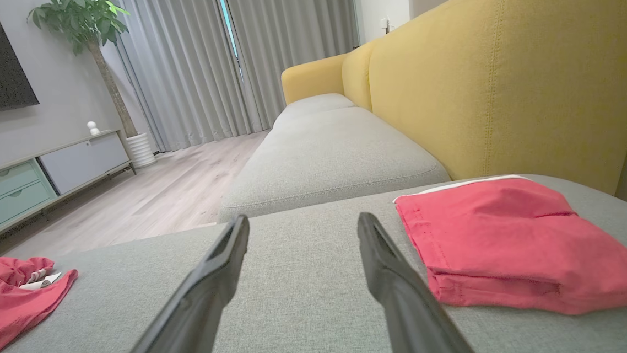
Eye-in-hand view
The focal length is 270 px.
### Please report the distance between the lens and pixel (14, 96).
193 centimeters

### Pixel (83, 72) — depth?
273 centimeters

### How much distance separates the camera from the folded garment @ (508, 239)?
24 centimeters

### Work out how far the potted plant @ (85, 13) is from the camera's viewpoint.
258 centimeters

